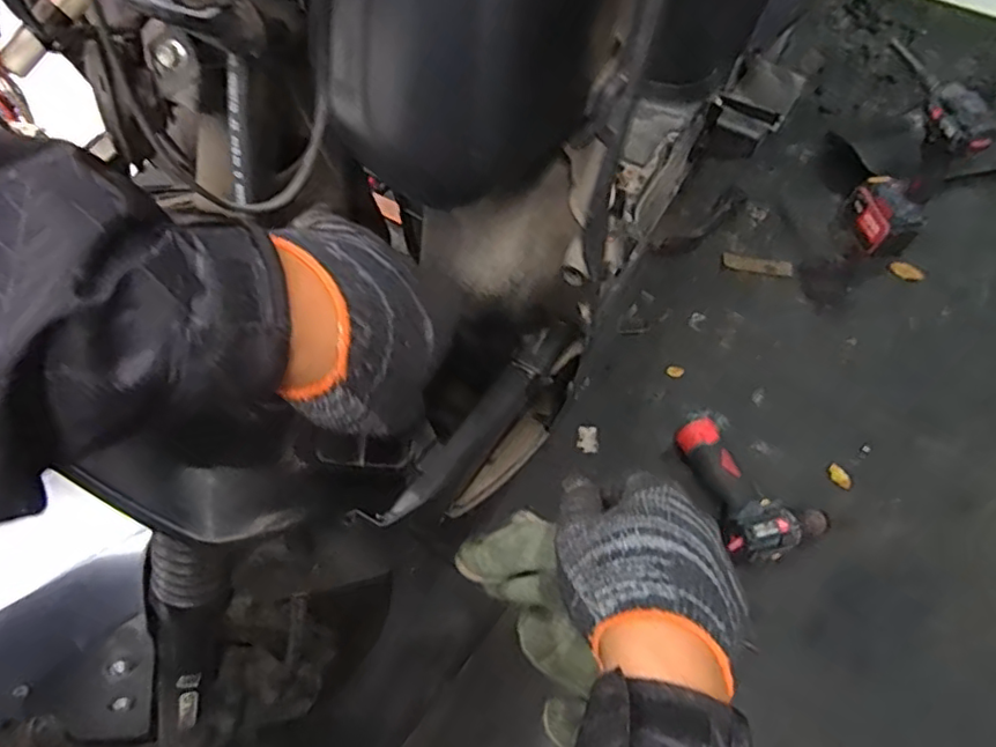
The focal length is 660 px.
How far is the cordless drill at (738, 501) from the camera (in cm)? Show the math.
Endpoints: (676, 432), (808, 543)
True size ≈ 23.5 cm
Size in pixels = sqrt((808 - 676)^2 + (543 - 432)^2) = 172 px
Distance = focal length * true size / size in pixels = 660 * 23.5 / 172 = 90.2 cm
